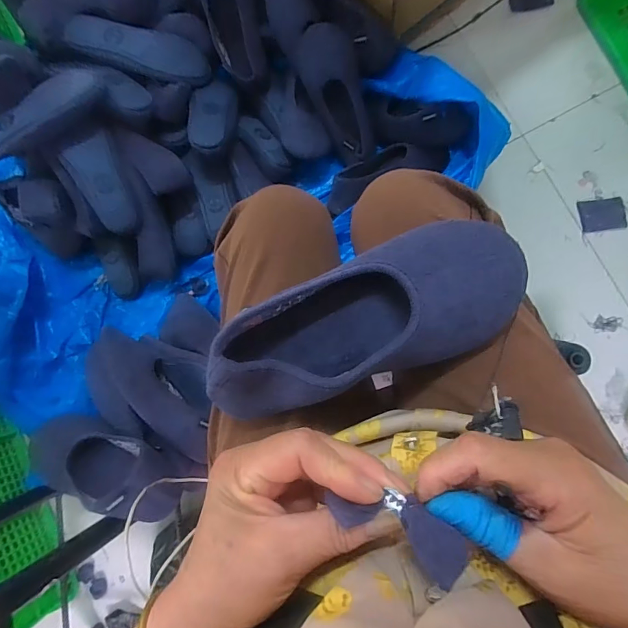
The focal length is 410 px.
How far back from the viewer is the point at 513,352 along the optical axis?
31.4 centimetres

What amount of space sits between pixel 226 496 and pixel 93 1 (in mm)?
917

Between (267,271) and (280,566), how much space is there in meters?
0.23

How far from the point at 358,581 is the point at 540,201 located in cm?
81.7

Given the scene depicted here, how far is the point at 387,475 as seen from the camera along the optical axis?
204 mm

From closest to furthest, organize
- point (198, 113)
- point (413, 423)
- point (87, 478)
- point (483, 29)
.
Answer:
point (413, 423), point (87, 478), point (198, 113), point (483, 29)

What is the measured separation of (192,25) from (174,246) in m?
0.43

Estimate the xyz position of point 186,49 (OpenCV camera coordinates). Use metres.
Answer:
(-0.244, -0.505, 0.774)

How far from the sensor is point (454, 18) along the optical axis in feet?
2.77

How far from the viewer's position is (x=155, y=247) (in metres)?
0.80

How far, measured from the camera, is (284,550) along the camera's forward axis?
191 mm

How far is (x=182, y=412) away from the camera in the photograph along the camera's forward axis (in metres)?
0.61

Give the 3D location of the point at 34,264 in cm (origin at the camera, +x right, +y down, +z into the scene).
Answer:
(-62.6, -11.1, 90.8)

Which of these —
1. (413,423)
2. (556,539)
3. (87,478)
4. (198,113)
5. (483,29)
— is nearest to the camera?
(556,539)

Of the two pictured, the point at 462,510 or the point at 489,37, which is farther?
the point at 489,37

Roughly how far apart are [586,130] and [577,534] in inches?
34.65

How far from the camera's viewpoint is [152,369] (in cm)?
60.3

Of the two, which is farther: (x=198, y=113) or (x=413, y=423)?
(x=198, y=113)

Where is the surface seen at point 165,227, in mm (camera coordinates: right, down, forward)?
(-294, -170, 803)

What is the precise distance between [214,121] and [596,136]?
74.0 centimetres

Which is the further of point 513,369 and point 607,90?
point 607,90

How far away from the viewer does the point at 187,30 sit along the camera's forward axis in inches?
30.65

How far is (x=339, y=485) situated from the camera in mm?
193
